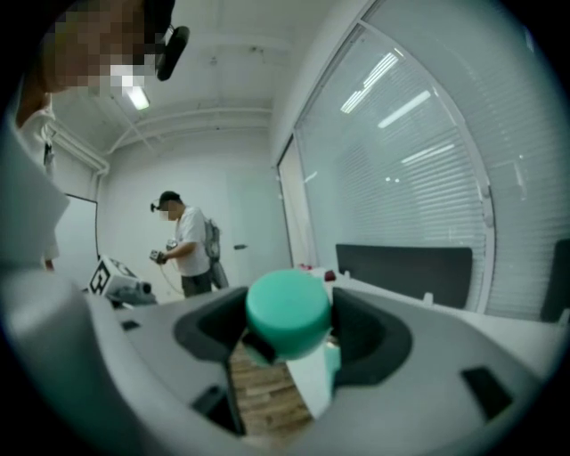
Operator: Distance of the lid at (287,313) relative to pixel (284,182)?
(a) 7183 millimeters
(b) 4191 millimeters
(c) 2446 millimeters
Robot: c
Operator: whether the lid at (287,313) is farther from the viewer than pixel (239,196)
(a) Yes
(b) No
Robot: b
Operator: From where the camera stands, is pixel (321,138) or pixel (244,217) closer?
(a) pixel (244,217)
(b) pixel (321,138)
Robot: b
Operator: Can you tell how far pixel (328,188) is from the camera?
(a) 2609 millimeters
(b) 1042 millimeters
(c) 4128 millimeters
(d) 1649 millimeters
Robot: b
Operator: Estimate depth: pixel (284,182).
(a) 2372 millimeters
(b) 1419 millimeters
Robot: a
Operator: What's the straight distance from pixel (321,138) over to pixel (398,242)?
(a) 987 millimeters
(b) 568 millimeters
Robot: a
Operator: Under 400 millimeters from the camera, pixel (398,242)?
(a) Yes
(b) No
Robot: b
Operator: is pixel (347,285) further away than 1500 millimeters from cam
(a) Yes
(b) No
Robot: b
